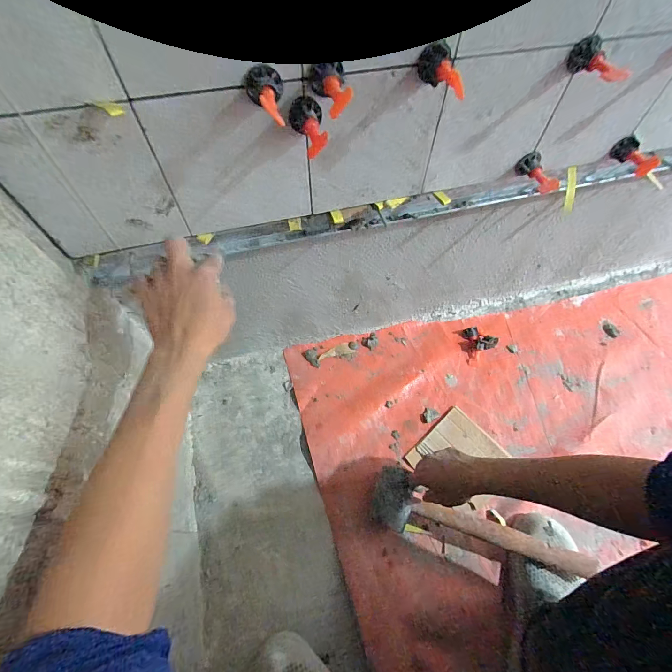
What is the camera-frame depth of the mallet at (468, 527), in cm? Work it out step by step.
Edges: (378, 475), (589, 577)
Physical size across the line of sight: about 37.5 cm
Size in pixels = sqrt((589 - 378)^2 + (577 - 475)^2) = 234 px
Focal length: about 340 px
Depth = focal length * physical size / size in pixels = 340 * 37.5 / 234 = 54.5 cm
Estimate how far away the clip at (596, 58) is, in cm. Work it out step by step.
Edges: (567, 71), (628, 71)
Physical size across the line of sight: about 6.3 cm
Size in pixels = 628 - 567 = 61 px
Depth = focal length * physical size / size in pixels = 340 * 6.3 / 61 = 35.1 cm
